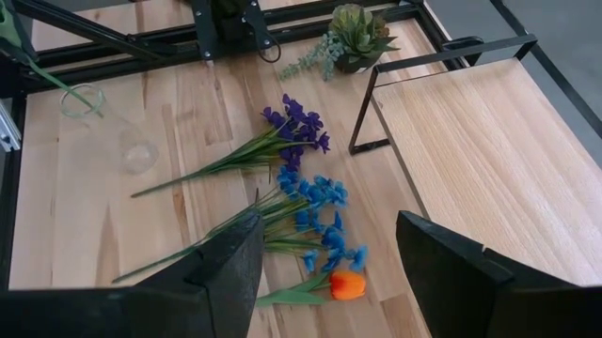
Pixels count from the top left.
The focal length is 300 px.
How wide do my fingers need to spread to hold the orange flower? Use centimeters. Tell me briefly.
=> The orange flower is roughly 4 cm across.
